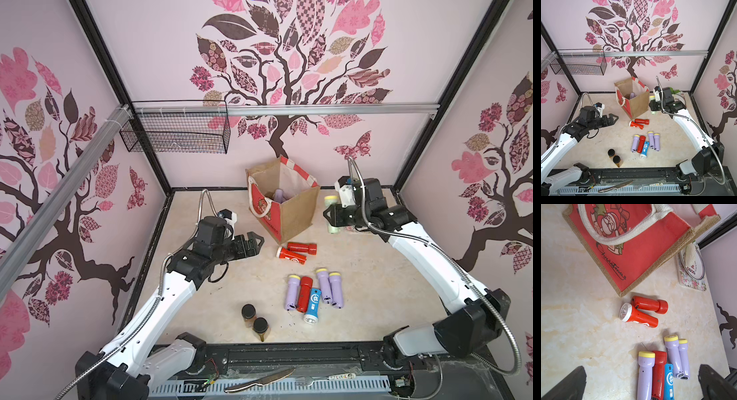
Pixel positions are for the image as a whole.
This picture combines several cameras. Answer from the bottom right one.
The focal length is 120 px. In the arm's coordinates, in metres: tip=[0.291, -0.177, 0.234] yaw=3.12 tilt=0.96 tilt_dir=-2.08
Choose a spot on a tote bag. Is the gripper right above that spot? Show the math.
Tote bag: pixel (653, 265)
Going straight down, the gripper lands at: (587, 359)
Error right in the image: about 0.067 m
Error up in the image: about 0.163 m
Image right, in the arm's axes = (cos(yaw), sin(yaw)) = (cos(3.12), sin(3.12)) = (-1.000, 0.022)
Image up, in the arm's axes = (-sin(yaw), cos(yaw)) = (-0.022, -1.000)
Move = error right * image right + error up * image up = 0.067 * (-1.000, 0.022) + 0.163 * (-0.022, -1.000) = (-0.071, -0.162) m
Target = tip + move = (0.291, -0.177) + (-0.071, -0.162) = (0.220, -0.339) m
Length of the move = sqrt((-0.071)^2 + (-0.162)^2) = 0.177 m
Lined up (within 0.02 m)? 0.177 >= 0.02, so no
